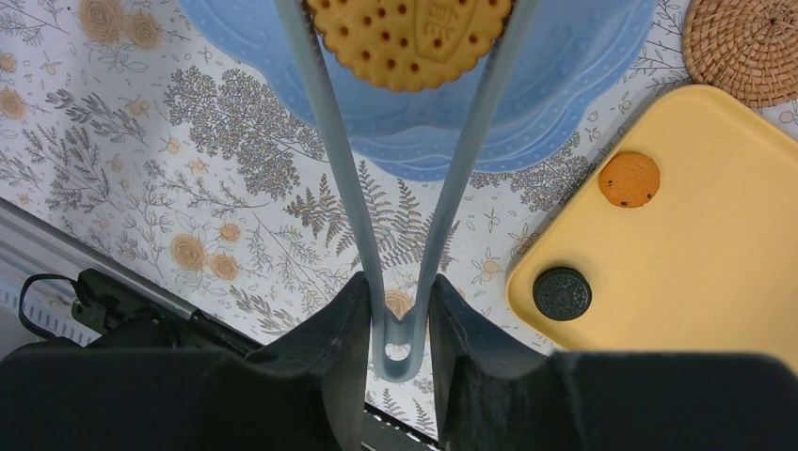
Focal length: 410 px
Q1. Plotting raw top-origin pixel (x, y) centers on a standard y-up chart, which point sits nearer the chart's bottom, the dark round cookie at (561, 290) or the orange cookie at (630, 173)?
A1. the orange cookie

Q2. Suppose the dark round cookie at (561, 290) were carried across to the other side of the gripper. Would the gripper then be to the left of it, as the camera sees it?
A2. no

